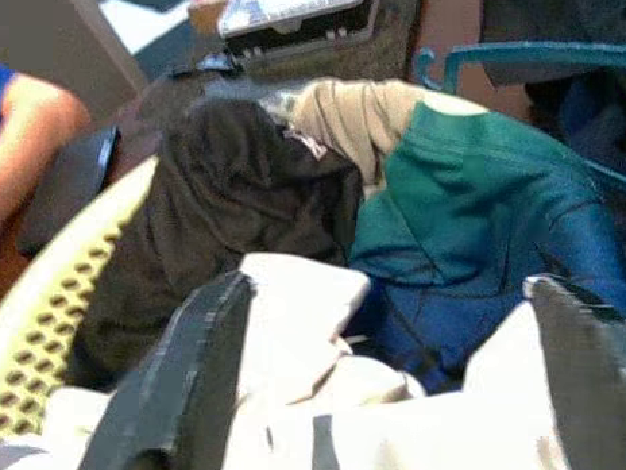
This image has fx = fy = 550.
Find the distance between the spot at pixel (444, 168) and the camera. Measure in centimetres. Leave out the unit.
27.6
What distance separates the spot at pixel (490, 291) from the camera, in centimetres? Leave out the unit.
27.8
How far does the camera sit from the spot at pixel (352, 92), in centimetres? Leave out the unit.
32.6
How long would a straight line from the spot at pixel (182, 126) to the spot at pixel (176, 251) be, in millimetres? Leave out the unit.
78
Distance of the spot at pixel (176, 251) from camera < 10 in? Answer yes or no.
no
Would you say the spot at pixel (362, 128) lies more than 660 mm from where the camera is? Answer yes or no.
no
